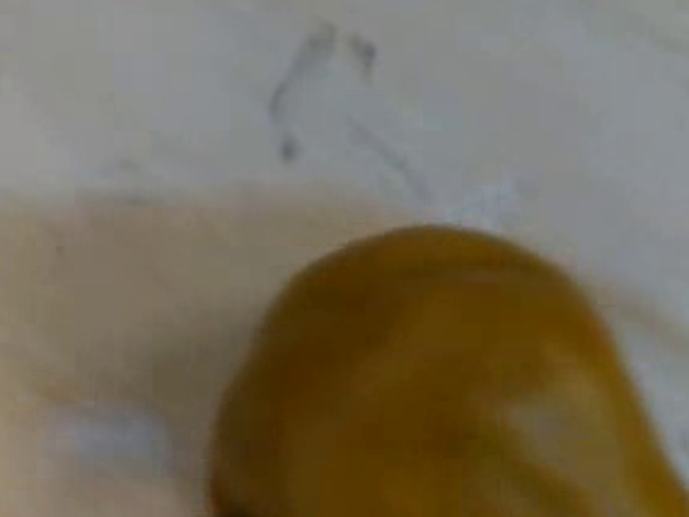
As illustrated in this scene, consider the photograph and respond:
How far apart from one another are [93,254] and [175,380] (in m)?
0.023

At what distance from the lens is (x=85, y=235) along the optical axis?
0.741 ft

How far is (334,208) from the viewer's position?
0.745ft

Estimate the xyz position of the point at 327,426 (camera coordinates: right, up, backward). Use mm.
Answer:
(-2, -21, -178)

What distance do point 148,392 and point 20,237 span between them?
0.031m

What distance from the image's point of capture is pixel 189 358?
226mm

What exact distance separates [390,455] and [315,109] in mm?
71

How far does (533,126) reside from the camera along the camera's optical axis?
0.228 m

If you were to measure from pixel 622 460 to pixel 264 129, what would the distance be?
0.261 ft

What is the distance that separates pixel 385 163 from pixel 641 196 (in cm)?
3.9

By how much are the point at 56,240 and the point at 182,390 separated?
0.031 m

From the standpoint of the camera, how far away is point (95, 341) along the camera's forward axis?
0.738 ft

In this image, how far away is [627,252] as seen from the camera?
0.748 feet

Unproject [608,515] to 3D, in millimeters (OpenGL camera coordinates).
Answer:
(31, -31, -177)

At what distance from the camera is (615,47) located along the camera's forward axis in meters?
0.229

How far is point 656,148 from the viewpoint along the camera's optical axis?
0.751 feet

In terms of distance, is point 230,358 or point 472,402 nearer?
point 472,402

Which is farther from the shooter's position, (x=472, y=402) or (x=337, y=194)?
(x=337, y=194)

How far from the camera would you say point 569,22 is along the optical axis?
22.9 centimetres

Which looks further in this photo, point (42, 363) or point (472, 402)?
point (42, 363)

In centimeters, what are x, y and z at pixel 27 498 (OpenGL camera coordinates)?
(-4.9, -3.7, -22.3)
